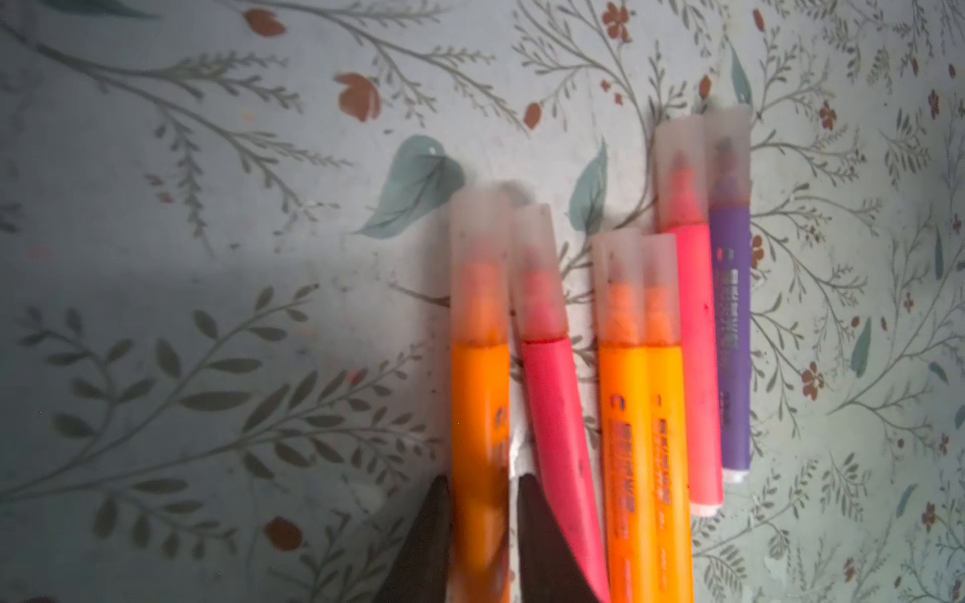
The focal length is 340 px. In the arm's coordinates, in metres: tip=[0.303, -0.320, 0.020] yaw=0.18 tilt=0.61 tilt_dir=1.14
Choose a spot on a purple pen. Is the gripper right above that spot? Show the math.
Purple pen: at (732, 323)
Spot straight below the gripper: (480, 497)
Error right in the image ≈ 0.098 m
Error up in the image ≈ 0.044 m
Image right, in the arm's axes = (cos(yaw), sin(yaw)) = (cos(0.18), sin(0.18)) = (0.984, 0.179)
Image up, in the arm's axes = (-sin(yaw), cos(yaw)) = (-0.179, 0.984)
Move = error right × image right + error up × image up = 0.098 × (0.984, 0.179) + 0.044 × (-0.179, 0.984) = (0.089, 0.061) m
Target = tip + move = (0.303, -0.320) + (0.089, 0.061) = (0.392, -0.259) m
Length of the move = √(0.089² + 0.061²) = 0.108 m
Lined up (within 0.02 m)? 0.108 ≥ 0.02, so no
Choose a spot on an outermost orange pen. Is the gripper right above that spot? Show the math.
Outermost orange pen: at (479, 417)
Spot straight below the gripper: (480, 497)
Error right in the image ≈ -0.004 m
Error up in the image ≈ 0.023 m
Image right, in the arm's axes = (cos(yaw), sin(yaw)) = (cos(0.18), sin(0.18)) = (0.984, 0.179)
Image up, in the arm's axes = (-sin(yaw), cos(yaw)) = (-0.179, 0.984)
Move = error right × image right + error up × image up = -0.004 × (0.984, 0.179) + 0.023 × (-0.179, 0.984) = (-0.008, 0.022) m
Target = tip + move = (0.303, -0.320) + (-0.008, 0.022) = (0.295, -0.298) m
Length of the move = √((-0.008)² + 0.022²) = 0.023 m
Lined up (within 0.02 m)? 0.023 ≥ 0.02, so no
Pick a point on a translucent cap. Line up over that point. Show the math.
Translucent cap: at (679, 172)
Spot straight below the gripper: (480, 497)
Error right in the image ≈ 0.072 m
Error up in the image ≈ 0.094 m
Image right, in the arm's axes = (cos(yaw), sin(yaw)) = (cos(0.18), sin(0.18)) = (0.984, 0.179)
Image up, in the arm's axes = (-sin(yaw), cos(yaw)) = (-0.179, 0.984)
Move = error right × image right + error up × image up = 0.072 × (0.984, 0.179) + 0.094 × (-0.179, 0.984) = (0.054, 0.105) m
Target = tip + move = (0.303, -0.320) + (0.054, 0.105) = (0.357, -0.215) m
Length of the move = √(0.054² + 0.105²) = 0.118 m
Lined up already (within 0.02 m)? 0.118 ≥ 0.02, so no
